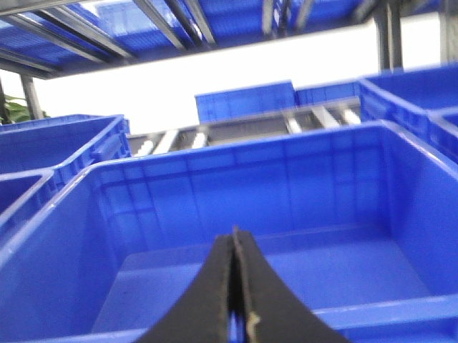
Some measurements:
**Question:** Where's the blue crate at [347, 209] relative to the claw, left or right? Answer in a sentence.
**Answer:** With respect to the fingers, the blue crate at [347, 209] is located on the right.

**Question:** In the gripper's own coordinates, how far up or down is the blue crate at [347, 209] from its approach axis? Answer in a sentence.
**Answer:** The TCP, moving up or down in the gripper's own frame to center on the blue crate at [347, 209], needs to go 17.6 cm down.

